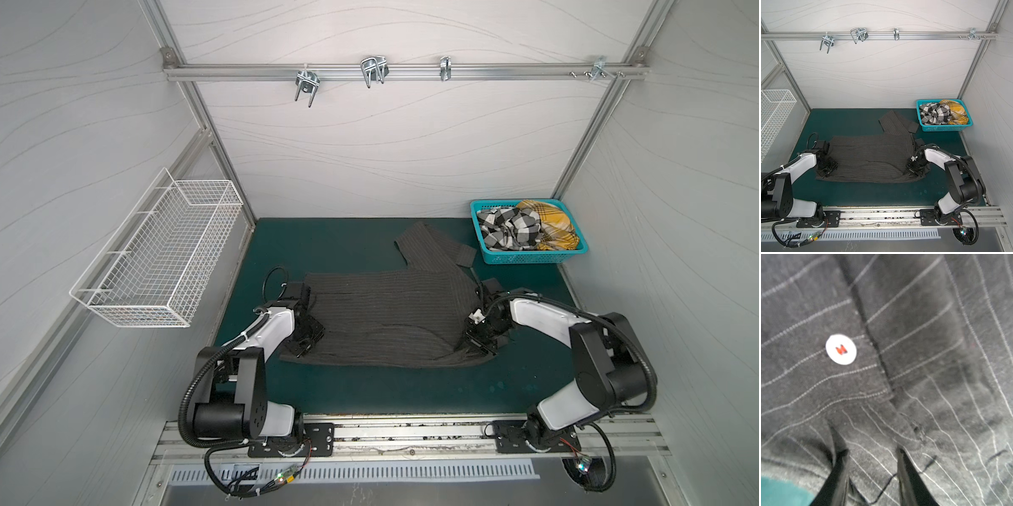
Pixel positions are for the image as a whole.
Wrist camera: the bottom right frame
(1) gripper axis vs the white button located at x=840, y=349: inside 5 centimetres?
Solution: Nope.
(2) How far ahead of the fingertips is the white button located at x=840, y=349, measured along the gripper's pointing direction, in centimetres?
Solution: Estimated 0.9 centimetres.
